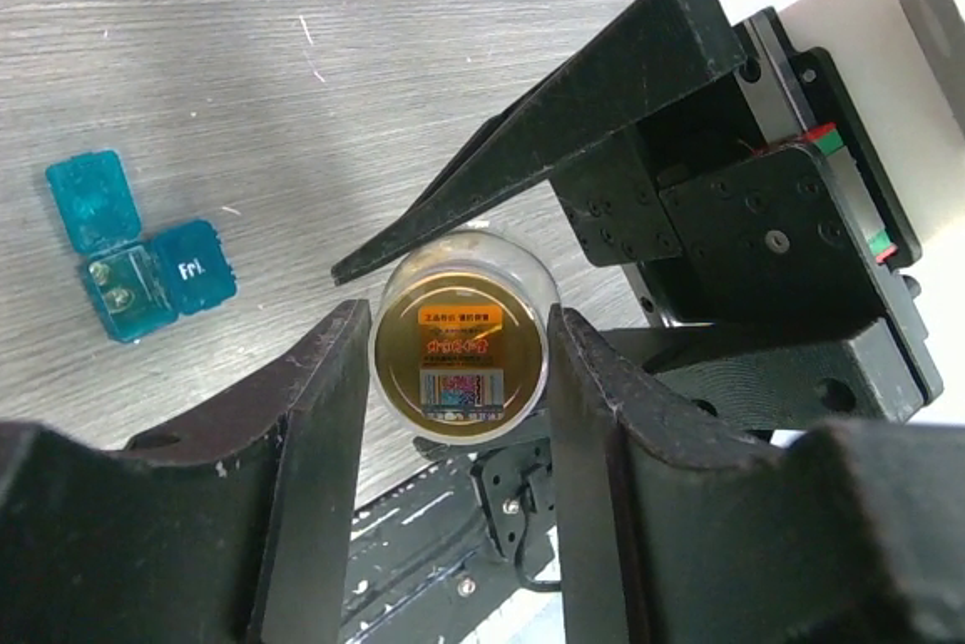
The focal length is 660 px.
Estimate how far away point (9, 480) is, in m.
0.033
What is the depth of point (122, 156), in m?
0.301
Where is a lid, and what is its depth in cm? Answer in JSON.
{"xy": [91, 193], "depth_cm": 26.6}
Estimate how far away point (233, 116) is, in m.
0.338
